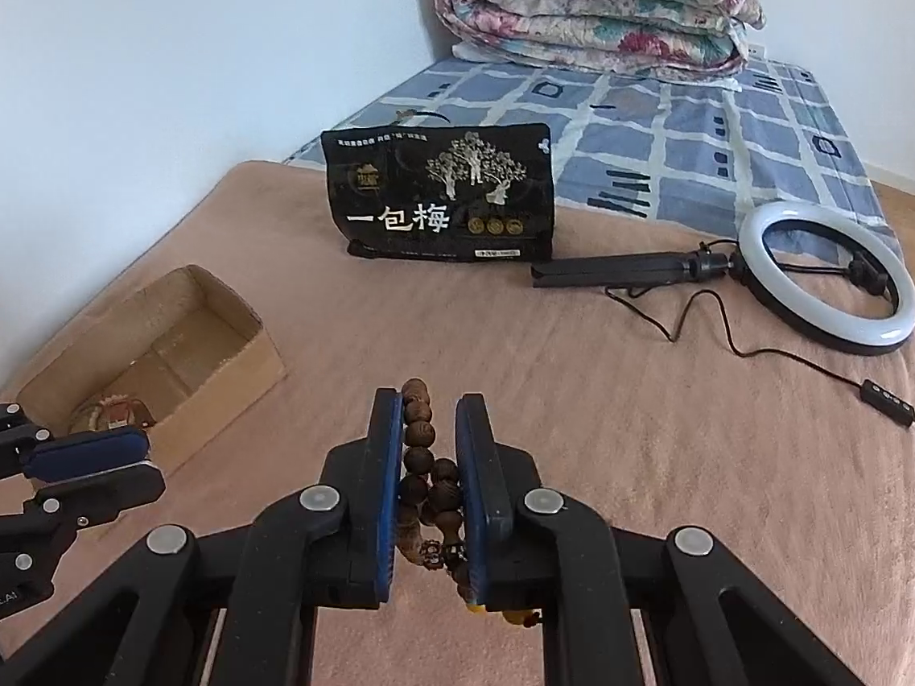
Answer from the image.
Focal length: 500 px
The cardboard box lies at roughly 18.7 inches from the camera.
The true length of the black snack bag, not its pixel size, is 9.3 inches.
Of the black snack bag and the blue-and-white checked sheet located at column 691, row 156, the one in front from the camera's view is the black snack bag.
